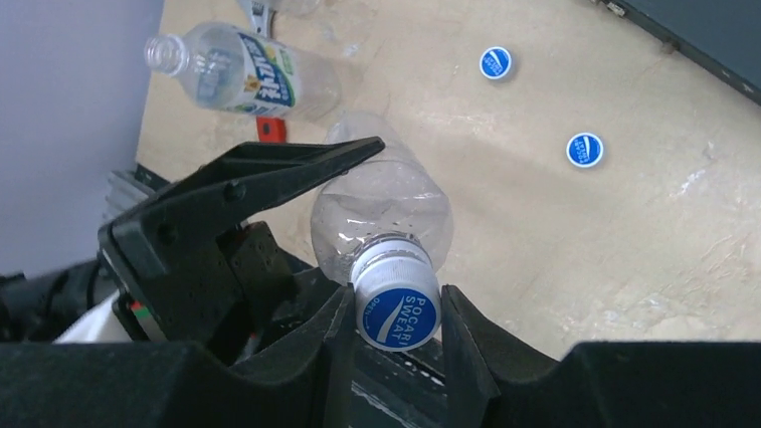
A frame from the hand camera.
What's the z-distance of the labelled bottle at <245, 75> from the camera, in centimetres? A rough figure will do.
About 36 cm from the camera.
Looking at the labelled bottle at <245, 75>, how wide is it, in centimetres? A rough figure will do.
Maybe 7 cm.
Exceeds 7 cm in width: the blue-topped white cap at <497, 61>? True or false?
false
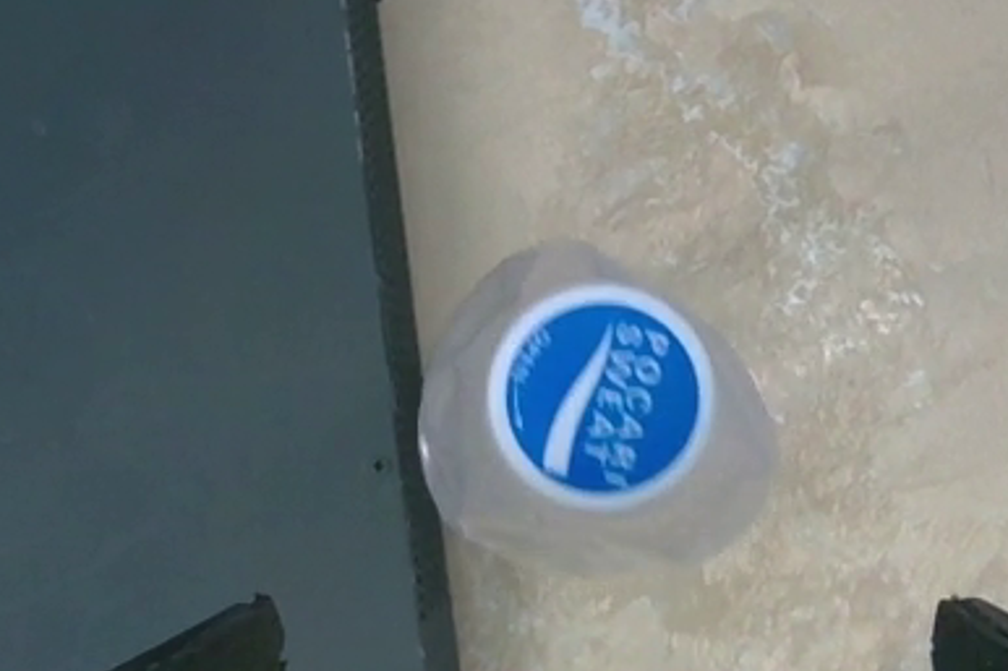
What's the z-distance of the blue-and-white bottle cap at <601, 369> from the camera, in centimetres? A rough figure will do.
About 14 cm from the camera.
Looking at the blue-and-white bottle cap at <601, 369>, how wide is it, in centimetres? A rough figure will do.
Maybe 3 cm.
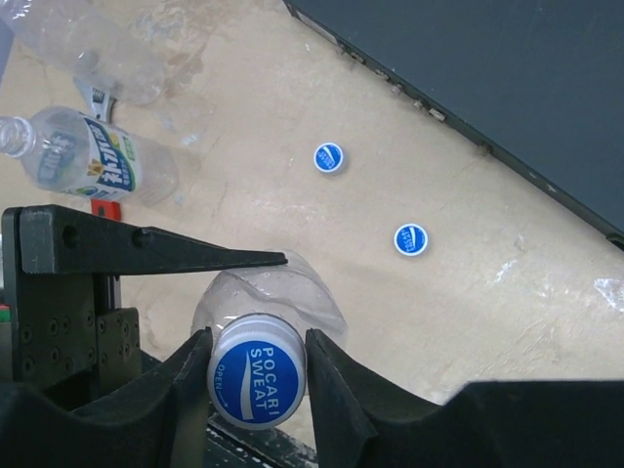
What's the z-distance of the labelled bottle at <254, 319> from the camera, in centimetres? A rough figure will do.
About 14 cm from the camera.
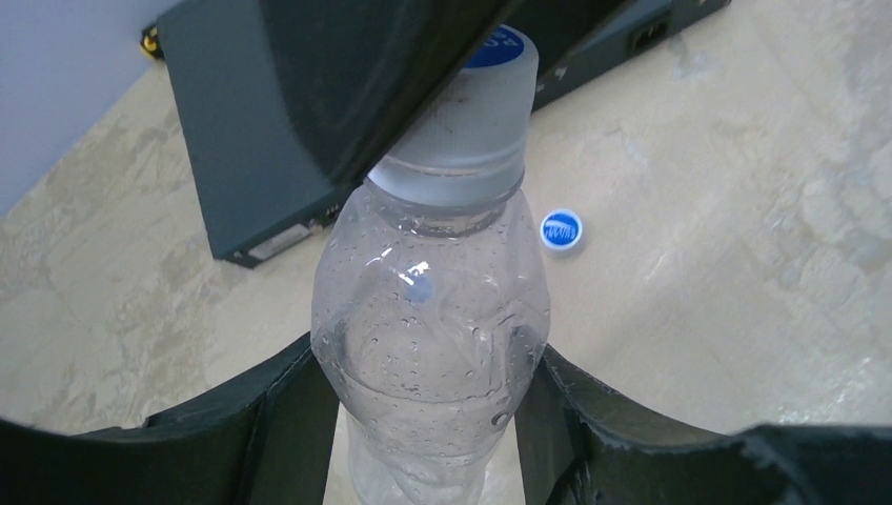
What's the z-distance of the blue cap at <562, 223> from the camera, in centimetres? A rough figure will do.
About 32 cm from the camera.
